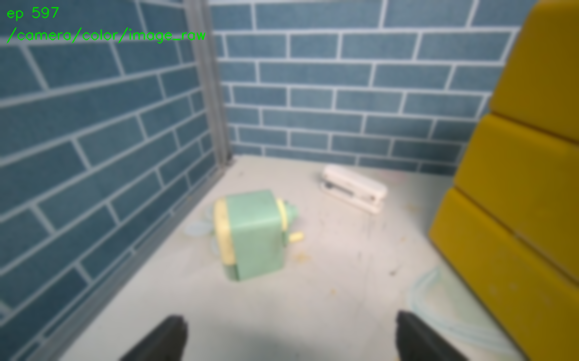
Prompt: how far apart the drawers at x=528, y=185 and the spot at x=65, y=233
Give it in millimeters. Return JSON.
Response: {"answer_mm": 450}

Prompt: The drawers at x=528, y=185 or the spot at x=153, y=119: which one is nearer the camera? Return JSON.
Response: {"answer": "drawers at x=528, y=185"}

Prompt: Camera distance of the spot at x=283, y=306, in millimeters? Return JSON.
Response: {"answer_mm": 216}

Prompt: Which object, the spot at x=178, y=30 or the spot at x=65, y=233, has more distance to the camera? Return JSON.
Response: {"answer": "spot at x=178, y=30"}

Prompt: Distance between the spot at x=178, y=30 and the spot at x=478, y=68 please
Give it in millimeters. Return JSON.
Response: {"answer_mm": 497}

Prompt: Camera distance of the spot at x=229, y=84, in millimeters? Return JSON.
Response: {"answer_mm": 485}

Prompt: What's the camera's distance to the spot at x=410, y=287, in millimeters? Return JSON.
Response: {"answer_mm": 230}

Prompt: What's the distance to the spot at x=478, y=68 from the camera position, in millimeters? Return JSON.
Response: {"answer_mm": 368}

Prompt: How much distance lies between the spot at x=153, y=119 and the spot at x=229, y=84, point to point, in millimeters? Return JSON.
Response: {"answer_mm": 188}

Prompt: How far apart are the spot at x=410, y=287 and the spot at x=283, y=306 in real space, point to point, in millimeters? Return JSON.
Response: {"answer_mm": 136}

